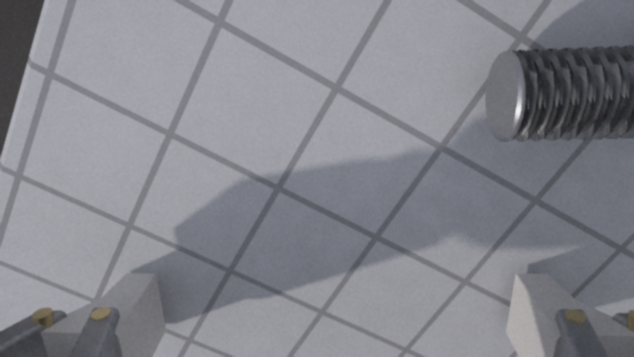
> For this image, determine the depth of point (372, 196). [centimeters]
~12.4 cm
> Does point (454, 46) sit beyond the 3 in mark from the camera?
yes
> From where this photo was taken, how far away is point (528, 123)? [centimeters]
~9.0 cm
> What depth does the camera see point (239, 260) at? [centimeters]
~13.3 cm
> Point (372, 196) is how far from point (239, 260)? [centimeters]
~4.4 cm
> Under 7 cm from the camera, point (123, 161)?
no
